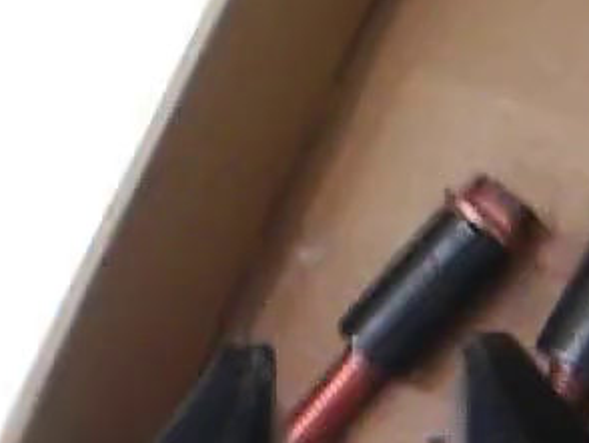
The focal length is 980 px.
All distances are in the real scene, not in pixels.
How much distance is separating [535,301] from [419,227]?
2.8 centimetres

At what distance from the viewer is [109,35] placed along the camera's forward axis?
0.24m

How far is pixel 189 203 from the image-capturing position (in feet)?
0.63

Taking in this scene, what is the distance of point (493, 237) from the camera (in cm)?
18.6

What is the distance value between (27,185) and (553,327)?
12.7 centimetres

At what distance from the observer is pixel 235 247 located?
0.681 ft

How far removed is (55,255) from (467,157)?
0.10m

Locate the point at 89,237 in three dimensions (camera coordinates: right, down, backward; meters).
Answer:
(-0.046, 0.003, -0.229)

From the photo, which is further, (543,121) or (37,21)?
(37,21)

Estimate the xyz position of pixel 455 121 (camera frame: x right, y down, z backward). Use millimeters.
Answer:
(33, -21, -200)

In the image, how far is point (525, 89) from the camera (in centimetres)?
19.6

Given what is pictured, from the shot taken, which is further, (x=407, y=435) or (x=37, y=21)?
(x=37, y=21)

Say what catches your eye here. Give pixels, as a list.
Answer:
- box (219,109)

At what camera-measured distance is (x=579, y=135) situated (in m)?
0.19

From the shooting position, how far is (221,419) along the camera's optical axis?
0.10 m

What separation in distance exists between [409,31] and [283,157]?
0.04 m

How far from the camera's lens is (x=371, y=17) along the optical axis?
21.6 cm
